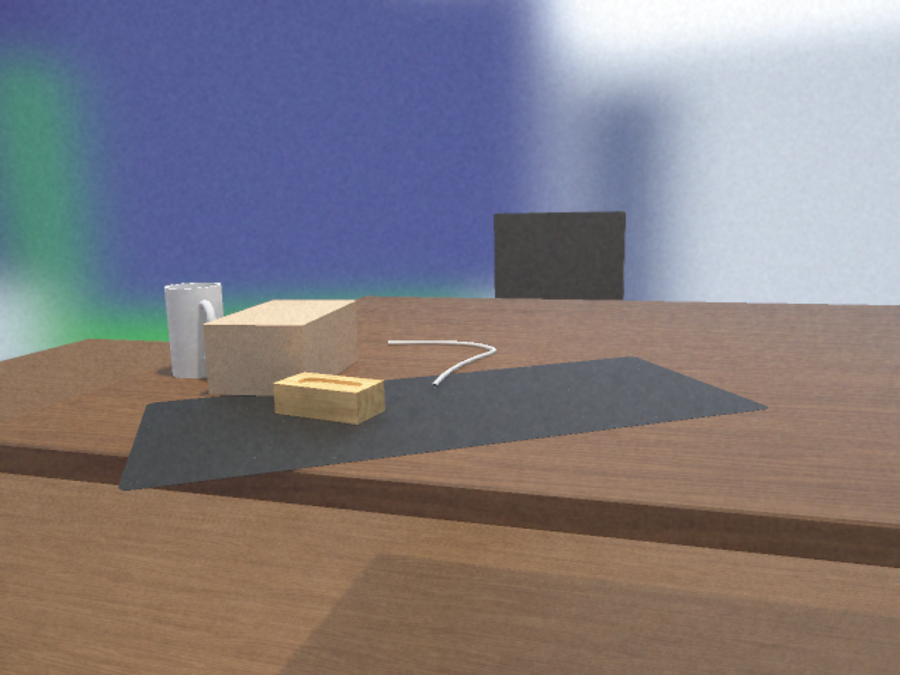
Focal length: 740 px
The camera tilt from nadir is 79°.
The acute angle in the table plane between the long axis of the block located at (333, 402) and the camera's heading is 63°.
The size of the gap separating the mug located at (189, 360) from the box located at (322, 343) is 1.4 cm.
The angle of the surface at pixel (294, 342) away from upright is 0°.
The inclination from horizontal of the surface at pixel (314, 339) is 90°.
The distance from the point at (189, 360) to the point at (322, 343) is 17.6 cm.
